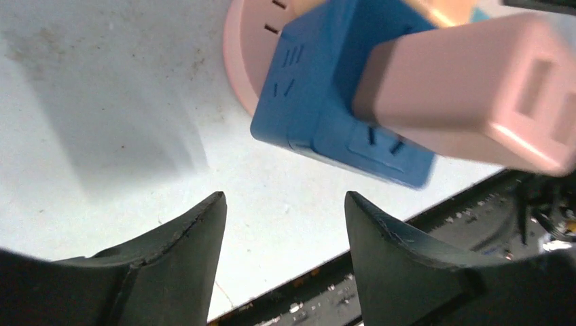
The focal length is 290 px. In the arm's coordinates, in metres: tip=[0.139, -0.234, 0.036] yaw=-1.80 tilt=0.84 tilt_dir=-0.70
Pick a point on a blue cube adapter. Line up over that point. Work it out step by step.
Blue cube adapter: at (305, 121)
Going straight down, the gripper lands at: (260, 184)
Error right in the image ≈ -0.015 m (measured in the arm's xy plane; from this camera angle, the point appears right of the landing spot)
Error up in the image ≈ 0.040 m
Image right, in the arm's axes = (cos(yaw), sin(yaw)) = (cos(-1.80), sin(-1.80)) = (-0.227, -0.974)
Image up, in the arm's axes = (-sin(yaw), cos(yaw)) = (0.974, -0.227)
Move = error right × image right + error up × image up = -0.015 × (-0.227, -0.974) + 0.040 × (0.974, -0.227) = (0.042, 0.006) m
Goal = tip + move = (0.139, -0.234) + (0.042, 0.006) = (0.181, -0.228) m
Distance to move = √(0.042² + 0.006²) = 0.042 m
Lined up to begin with (within 0.02 m)? 0.042 ≥ 0.02, so no
